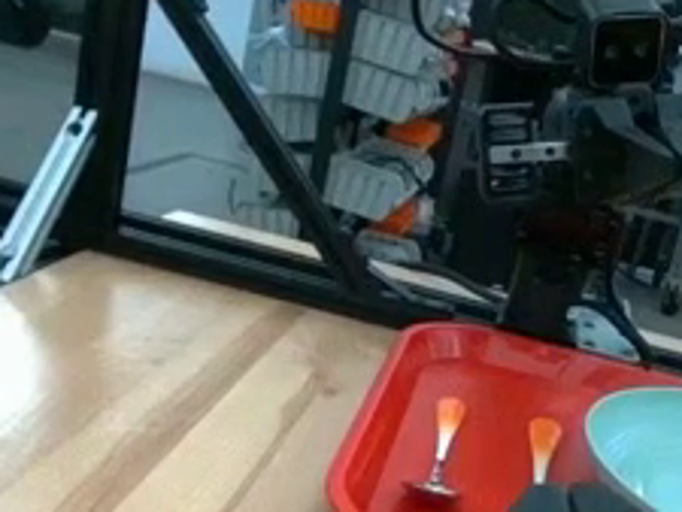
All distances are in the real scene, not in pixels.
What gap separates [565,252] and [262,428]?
0.30 metres

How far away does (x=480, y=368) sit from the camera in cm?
69.3

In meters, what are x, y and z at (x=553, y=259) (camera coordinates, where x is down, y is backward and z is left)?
(0.002, -0.732, -0.161)

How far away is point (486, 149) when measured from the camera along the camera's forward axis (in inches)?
22.79

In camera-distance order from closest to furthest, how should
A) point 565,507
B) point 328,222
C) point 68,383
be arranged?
point 565,507
point 68,383
point 328,222

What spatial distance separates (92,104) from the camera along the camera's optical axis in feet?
2.48

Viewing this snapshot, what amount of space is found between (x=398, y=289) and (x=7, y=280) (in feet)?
0.91

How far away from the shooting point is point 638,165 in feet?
1.74

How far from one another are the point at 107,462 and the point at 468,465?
7.69 inches

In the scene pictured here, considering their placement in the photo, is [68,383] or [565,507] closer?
[565,507]

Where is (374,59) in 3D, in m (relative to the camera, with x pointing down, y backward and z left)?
(-0.541, -2.802, -0.102)

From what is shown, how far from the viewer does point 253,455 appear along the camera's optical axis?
0.51m

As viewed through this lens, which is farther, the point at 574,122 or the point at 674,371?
the point at 674,371

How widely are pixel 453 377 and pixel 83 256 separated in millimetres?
296

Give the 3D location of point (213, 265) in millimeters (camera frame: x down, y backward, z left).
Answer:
(9, -772, 95)

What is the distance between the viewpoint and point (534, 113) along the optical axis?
608mm

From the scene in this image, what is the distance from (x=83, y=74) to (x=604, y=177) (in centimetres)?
39.7

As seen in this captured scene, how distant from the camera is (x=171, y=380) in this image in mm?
582

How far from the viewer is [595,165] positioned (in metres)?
0.56

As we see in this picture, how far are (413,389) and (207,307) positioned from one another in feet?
0.56

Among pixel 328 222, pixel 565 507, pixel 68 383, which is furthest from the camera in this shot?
pixel 328 222

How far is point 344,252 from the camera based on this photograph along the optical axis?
75.5 cm

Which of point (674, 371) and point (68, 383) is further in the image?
point (674, 371)
